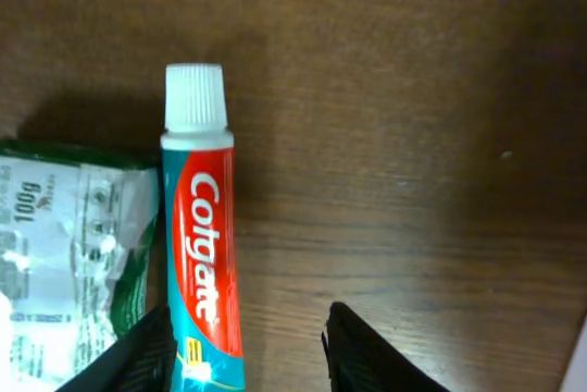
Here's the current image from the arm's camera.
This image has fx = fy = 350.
The horizontal offset in the image from the tool tip to the green sachet at (47,261) is 5.5 centimetres to the left.
Looking through the wrist camera, the vertical separation between the gripper's forward line and the toothpaste tube at (200,218) is 2.3 centimetres up.
The toothpaste tube at (200,218) appears at a camera distance of 10.0 centimetres.
The gripper's remaining advance to be level with the green sachet at (47,261) is 0.7 centimetres.
In the eye-in-hand camera, the up/down gap between the gripper's aim and the green sachet at (47,261) is 1.5 centimetres up.
